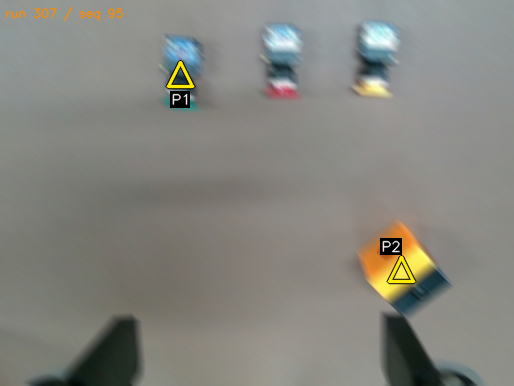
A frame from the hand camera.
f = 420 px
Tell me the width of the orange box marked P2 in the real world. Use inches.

3in

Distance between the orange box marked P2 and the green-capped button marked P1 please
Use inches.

13in

